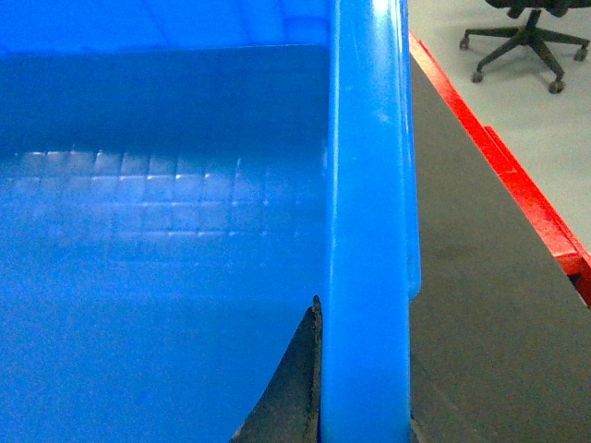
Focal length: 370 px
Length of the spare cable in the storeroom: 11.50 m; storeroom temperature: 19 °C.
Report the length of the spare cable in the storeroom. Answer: The spare cable in the storeroom is 11.50 m long.
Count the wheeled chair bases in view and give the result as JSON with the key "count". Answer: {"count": 1}
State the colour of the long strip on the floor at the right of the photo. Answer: The strip is red.
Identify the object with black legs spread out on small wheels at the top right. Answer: It is the base of a swivel chair.
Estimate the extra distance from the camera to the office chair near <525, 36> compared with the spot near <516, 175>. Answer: The gap is 172.2 cm.
